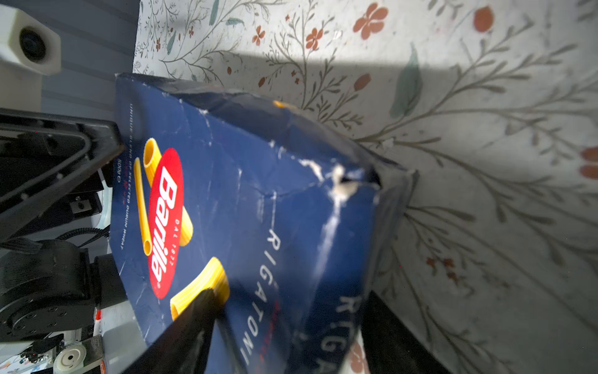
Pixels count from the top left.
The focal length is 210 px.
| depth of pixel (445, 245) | 0.09 m |
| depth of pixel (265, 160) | 0.07 m |
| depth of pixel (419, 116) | 0.10 m |
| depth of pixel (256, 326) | 0.08 m |
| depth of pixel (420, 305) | 0.10 m |
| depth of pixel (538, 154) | 0.07 m |
